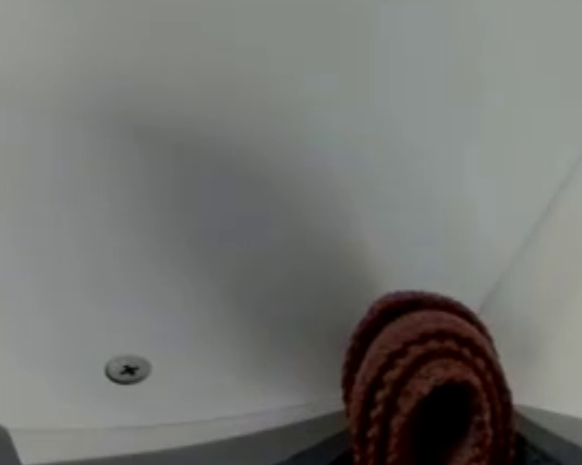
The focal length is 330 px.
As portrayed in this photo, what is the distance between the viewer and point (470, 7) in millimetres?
78

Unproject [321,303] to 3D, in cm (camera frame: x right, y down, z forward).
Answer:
(1.0, 2.7, 12.4)

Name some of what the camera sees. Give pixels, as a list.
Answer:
- folded cloth (431, 440)

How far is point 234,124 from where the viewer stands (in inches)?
3.28

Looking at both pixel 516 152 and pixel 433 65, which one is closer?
pixel 433 65

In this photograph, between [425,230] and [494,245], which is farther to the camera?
[494,245]

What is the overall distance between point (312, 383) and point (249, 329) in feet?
0.170

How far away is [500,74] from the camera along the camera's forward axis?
9.3 centimetres

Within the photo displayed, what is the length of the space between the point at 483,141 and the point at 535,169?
4.6cm

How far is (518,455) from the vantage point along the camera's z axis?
0.202 ft

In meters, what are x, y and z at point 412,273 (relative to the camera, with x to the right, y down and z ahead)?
(0.050, 0.018, 0.134)

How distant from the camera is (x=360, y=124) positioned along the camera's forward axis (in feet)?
0.302

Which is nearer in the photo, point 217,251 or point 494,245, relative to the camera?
point 217,251

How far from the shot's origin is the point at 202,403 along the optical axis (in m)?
0.129

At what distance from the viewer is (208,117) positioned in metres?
0.081

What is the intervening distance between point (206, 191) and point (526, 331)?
17.6 centimetres

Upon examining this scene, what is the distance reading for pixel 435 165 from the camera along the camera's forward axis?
0.353ft

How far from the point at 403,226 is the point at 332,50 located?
0.067 meters
